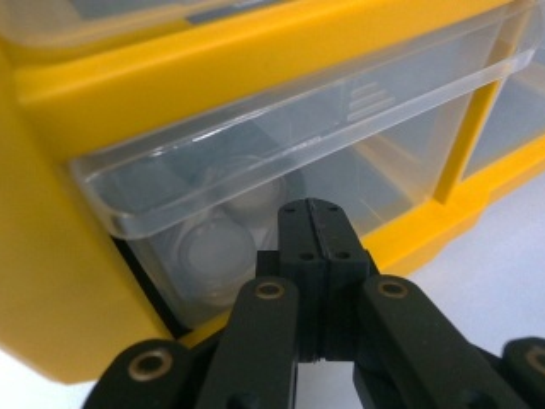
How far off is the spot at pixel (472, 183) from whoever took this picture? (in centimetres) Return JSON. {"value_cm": 16.2}
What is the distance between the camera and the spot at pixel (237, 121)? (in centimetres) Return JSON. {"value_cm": 7.0}
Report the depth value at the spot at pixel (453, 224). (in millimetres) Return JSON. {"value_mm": 149}
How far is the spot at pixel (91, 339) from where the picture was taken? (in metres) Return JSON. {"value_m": 0.078}
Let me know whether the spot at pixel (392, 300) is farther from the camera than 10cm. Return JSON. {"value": false}
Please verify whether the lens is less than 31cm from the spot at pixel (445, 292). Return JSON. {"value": true}
